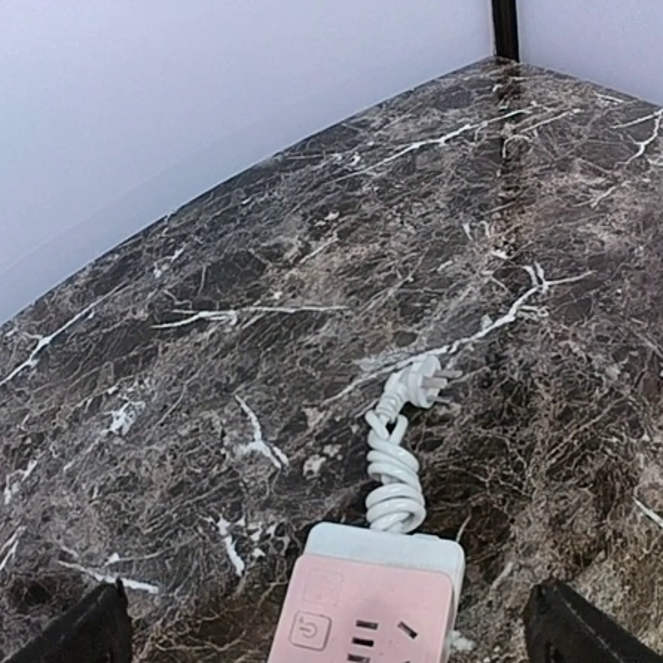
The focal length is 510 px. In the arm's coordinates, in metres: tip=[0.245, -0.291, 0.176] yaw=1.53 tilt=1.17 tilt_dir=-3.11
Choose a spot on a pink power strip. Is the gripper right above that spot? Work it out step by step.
Pink power strip: pixel (363, 628)
Going straight down, the gripper lands at: (378, 661)
Error right in the picture ≈ -0.004 m
Error up in the picture ≈ 0.012 m
Picture right, in the arm's axes = (cos(yaw), sin(yaw)) = (cos(1.53), sin(1.53)) = (0.041, 0.999)
Picture up, in the arm's axes = (-sin(yaw), cos(yaw)) = (-0.999, 0.041)
Move = error right * picture right + error up * picture up = -0.004 * (0.041, 0.999) + 0.012 * (-0.999, 0.041) = (-0.012, -0.004) m
Target = tip + move = (0.245, -0.291) + (-0.012, -0.004) = (0.233, -0.295) m
Distance to move = sqrt((-0.012)^2 + (-0.004)^2) = 0.013 m
Lined up (within 0.02 m)? 0.013 < 0.02, so yes
